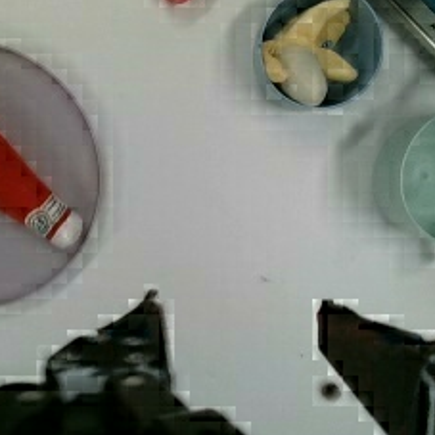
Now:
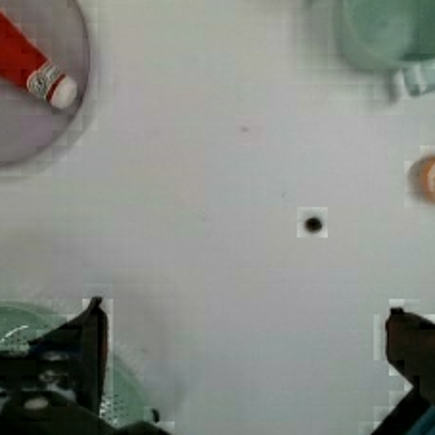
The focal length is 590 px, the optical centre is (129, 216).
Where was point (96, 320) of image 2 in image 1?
on the gripper
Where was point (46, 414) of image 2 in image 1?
on the gripper
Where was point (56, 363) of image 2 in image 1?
on the gripper
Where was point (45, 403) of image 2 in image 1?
on the gripper
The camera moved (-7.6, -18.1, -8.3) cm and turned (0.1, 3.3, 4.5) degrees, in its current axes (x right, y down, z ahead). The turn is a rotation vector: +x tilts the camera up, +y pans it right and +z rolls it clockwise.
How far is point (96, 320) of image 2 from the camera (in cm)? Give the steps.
Same point in image 1: it moves with the camera, so can't triangulate
Depth by eye ≈ 14.4 cm
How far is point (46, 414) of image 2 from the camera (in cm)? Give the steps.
Same point in image 1: it moves with the camera, so can't triangulate
Depth by eye ≈ 9.8 cm
